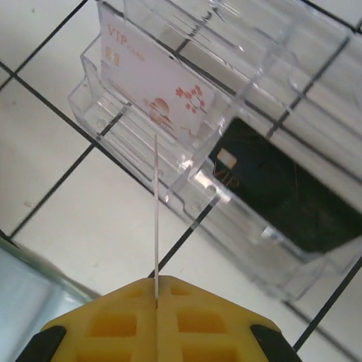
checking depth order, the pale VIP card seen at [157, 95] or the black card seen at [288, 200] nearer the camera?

the black card

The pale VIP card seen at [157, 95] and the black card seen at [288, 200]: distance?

9.8 cm

